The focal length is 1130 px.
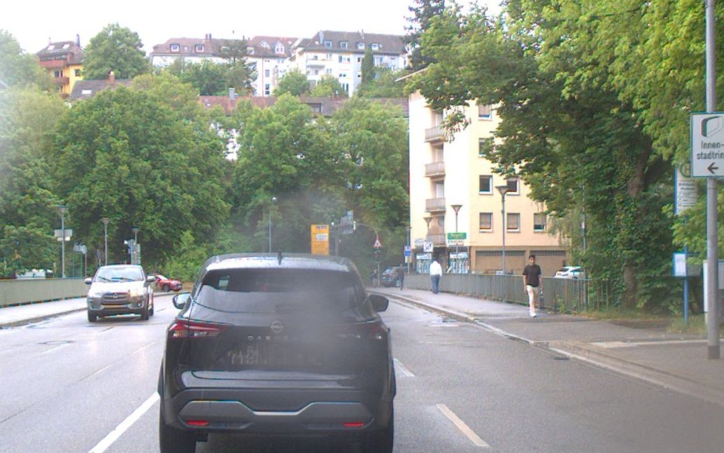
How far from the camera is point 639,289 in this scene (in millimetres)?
31070

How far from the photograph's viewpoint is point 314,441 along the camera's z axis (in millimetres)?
7926

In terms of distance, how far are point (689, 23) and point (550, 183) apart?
1841cm

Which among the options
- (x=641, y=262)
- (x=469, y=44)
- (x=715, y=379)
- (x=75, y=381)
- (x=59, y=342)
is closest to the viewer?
(x=715, y=379)

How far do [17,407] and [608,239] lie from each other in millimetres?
22250

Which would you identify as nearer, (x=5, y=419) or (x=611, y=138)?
(x=5, y=419)

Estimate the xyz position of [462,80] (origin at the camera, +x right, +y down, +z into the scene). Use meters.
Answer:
(2.95, -4.06, 33.33)

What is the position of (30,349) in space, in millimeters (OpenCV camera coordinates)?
(-6722, 2365, 22612)

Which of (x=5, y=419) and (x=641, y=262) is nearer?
(x=5, y=419)

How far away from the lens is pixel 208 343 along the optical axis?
7867 mm

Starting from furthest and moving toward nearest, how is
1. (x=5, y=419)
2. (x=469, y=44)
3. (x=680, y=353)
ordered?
(x=469, y=44) → (x=680, y=353) → (x=5, y=419)

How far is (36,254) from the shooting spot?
74.0 metres

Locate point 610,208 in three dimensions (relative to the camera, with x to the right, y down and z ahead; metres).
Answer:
(6.88, -0.47, 31.63)

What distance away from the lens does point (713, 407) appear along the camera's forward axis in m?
12.7

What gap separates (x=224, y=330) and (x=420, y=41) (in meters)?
29.6

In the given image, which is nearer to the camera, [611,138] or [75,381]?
[75,381]

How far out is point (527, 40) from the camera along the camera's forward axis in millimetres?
30357

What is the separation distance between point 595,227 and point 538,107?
4825mm

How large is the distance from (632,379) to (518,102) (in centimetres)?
1743

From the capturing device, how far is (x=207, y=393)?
7.83 m

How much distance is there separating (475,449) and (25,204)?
69507 millimetres

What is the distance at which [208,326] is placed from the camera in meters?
7.93

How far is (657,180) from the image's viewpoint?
31.9m
